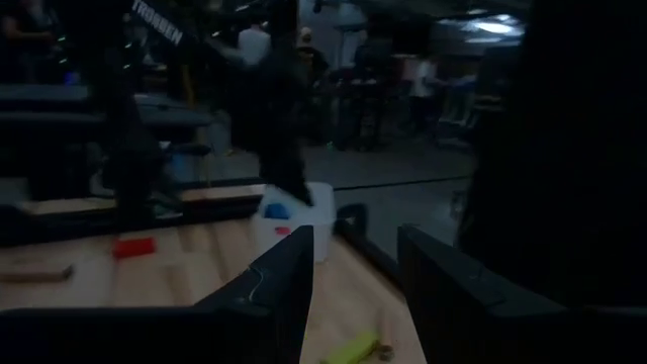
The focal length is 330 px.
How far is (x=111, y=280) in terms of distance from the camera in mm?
466

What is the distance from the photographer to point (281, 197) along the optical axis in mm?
705

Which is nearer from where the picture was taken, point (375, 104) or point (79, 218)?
point (79, 218)

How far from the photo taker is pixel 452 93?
17.710 ft

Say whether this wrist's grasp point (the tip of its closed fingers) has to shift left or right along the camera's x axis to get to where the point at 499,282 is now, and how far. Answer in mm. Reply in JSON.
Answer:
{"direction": "right", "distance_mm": 25}

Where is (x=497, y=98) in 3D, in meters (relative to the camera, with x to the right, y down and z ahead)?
(1.469, -0.729, 2.805)

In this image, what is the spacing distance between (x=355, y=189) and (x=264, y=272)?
11.102ft

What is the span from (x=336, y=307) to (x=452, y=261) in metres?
0.417

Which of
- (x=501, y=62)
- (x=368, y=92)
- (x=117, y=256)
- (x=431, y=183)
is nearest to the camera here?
(x=117, y=256)

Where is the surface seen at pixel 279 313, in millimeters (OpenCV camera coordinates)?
(-9, 24, 61)

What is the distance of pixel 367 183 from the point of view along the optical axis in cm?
358.1

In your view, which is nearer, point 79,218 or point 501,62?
point 79,218

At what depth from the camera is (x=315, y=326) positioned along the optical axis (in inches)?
16.80

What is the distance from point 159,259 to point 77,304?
0.124 m

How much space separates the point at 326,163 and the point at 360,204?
3.433 metres

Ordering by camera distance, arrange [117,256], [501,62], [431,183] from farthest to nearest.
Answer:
1. [431,183]
2. [501,62]
3. [117,256]

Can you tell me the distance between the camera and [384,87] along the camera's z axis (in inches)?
192.64

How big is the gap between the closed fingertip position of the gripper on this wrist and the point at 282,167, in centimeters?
35.7

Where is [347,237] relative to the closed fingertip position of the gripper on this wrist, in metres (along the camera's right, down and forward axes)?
(0.030, 0.088, 0.546)

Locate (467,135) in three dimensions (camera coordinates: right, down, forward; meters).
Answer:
(2.282, -0.770, 5.311)

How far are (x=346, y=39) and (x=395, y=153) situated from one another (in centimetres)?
194.4

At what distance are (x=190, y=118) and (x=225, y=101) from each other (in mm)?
520

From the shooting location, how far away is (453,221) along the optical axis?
9.808 feet

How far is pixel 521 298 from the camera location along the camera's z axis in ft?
0.199

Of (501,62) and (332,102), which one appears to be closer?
(501,62)

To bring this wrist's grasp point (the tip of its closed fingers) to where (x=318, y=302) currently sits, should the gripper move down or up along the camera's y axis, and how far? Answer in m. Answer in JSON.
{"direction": "down", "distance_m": 0.152}

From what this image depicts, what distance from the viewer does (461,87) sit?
532.8 centimetres
